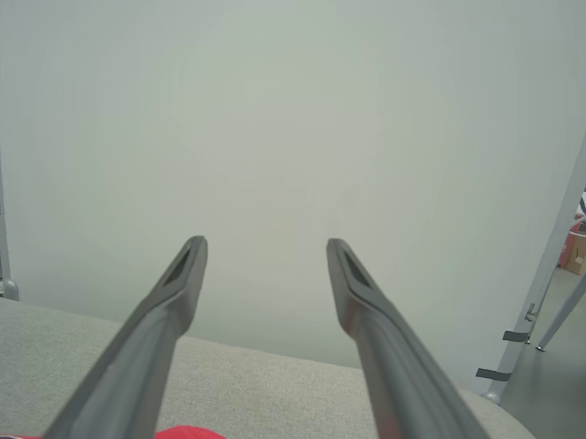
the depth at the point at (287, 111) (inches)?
21.9 in.
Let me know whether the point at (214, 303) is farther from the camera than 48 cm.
Yes.
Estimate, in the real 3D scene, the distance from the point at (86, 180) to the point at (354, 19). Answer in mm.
626 mm.
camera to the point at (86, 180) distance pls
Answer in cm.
61.7 cm.
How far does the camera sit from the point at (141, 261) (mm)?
650 mm.
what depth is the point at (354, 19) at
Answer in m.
0.516 m.
